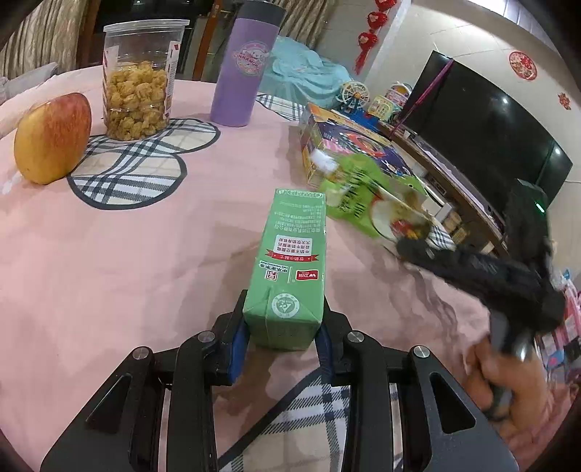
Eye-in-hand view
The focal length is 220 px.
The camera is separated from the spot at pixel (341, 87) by 143.1 cm.
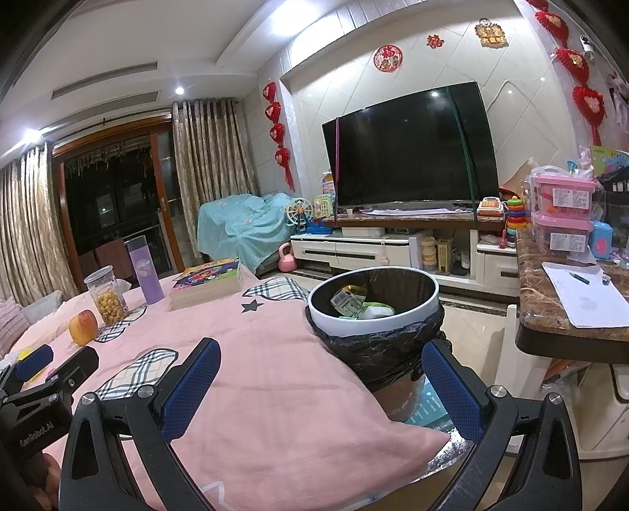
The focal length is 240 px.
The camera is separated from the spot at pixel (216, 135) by 242.8 cm.
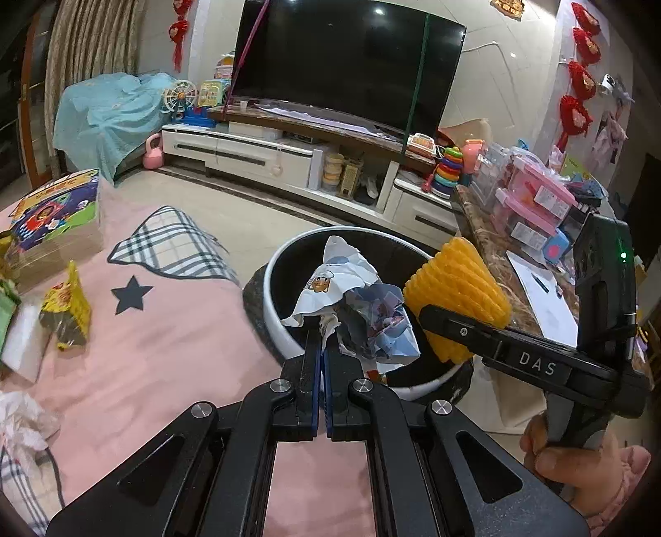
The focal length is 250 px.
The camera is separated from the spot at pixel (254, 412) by 6.4 cm.
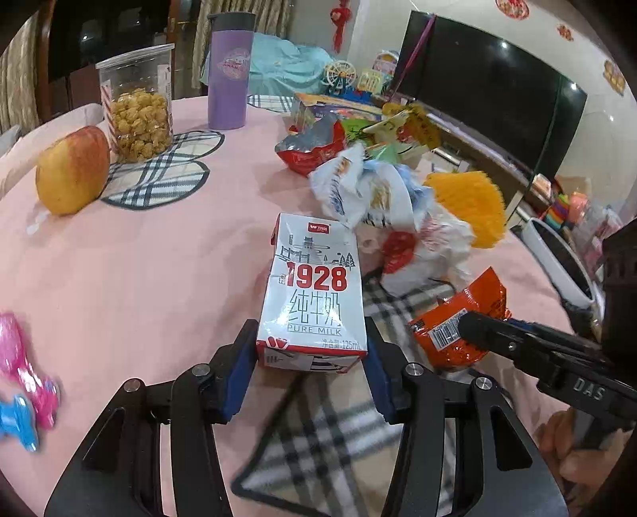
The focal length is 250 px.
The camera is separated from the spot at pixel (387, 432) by 10.1 cm.
